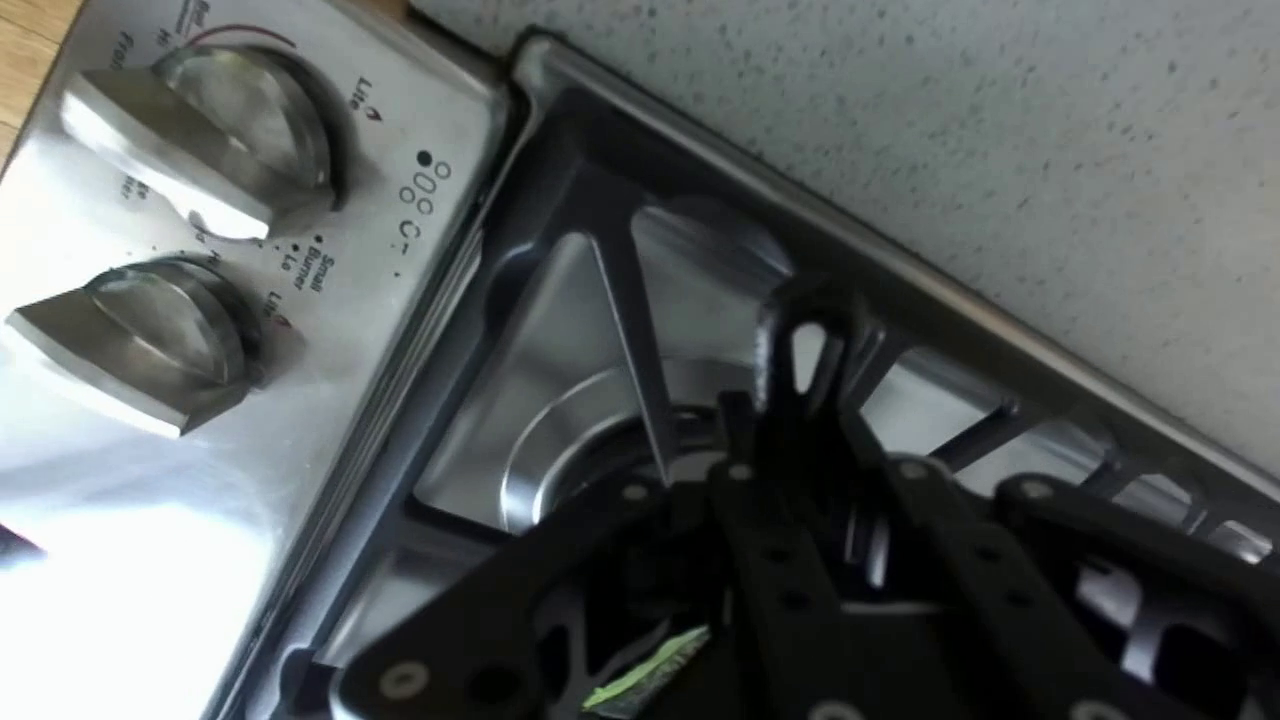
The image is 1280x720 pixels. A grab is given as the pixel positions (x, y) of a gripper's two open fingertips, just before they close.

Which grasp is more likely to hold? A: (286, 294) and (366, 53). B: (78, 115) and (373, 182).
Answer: B

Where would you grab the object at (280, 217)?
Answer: [[92, 2], [358, 262]]

